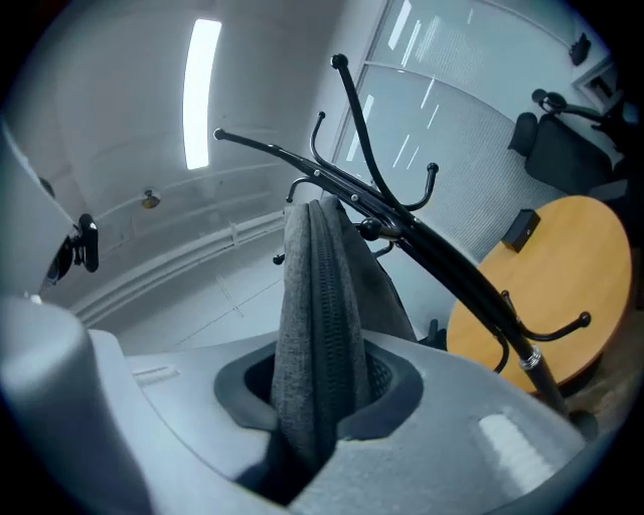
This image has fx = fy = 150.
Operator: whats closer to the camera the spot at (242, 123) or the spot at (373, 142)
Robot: The spot at (373, 142).
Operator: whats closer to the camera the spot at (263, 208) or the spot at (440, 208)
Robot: The spot at (440, 208).
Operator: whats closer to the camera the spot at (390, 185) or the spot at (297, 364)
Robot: The spot at (297, 364).
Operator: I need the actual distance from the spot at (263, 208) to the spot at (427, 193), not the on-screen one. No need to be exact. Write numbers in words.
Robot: Two hundred forty-nine centimetres.
